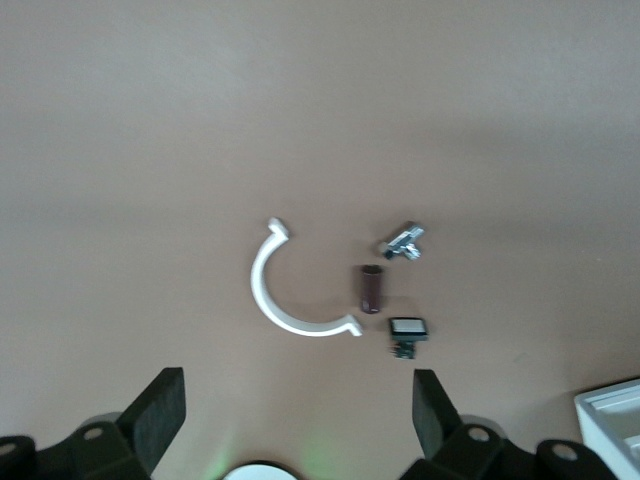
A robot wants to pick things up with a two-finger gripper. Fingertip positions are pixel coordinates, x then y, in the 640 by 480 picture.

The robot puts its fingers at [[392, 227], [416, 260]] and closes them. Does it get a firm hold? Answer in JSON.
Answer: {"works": true}

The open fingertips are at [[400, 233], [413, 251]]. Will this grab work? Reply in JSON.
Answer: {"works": false, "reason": "too_narrow"}

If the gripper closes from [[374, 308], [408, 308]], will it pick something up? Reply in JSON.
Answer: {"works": false, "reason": "finger_hits_object"}

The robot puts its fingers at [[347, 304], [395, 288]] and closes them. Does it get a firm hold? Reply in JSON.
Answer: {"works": true}

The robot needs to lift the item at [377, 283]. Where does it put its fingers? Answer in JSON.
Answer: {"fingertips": [[353, 287], [387, 287]]}

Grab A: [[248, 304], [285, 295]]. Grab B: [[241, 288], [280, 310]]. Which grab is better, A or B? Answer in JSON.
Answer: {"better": "A", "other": "finger_hits_object"}

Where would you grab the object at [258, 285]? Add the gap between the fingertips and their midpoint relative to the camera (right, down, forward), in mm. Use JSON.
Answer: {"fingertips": [[256, 317], [287, 297]], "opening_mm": 57, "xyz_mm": [-72, 90, 550]}

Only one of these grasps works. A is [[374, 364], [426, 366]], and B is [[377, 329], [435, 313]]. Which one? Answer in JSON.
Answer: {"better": "B", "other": "misses"}

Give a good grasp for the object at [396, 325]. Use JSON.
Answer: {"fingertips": [[378, 339], [439, 324]]}

